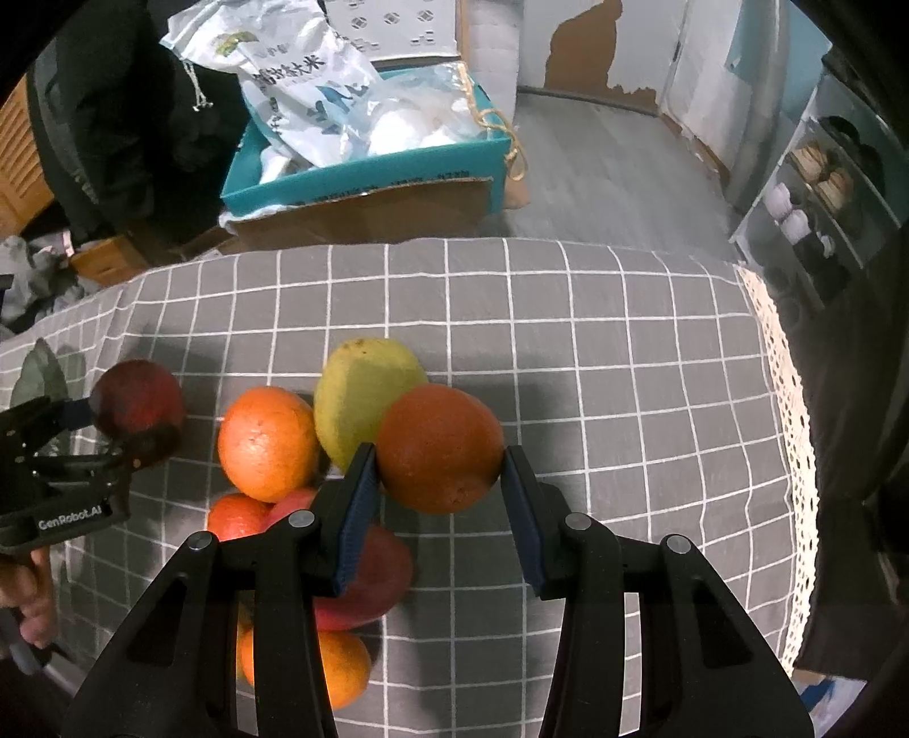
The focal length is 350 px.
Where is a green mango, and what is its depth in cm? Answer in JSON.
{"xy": [358, 398], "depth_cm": 15.0}
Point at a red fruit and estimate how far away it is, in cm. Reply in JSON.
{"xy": [370, 579], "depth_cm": 12.0}
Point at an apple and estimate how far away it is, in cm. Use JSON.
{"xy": [140, 403], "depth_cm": 13.8}
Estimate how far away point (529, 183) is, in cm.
82.7
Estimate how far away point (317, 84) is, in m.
0.322
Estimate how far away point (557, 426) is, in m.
0.201
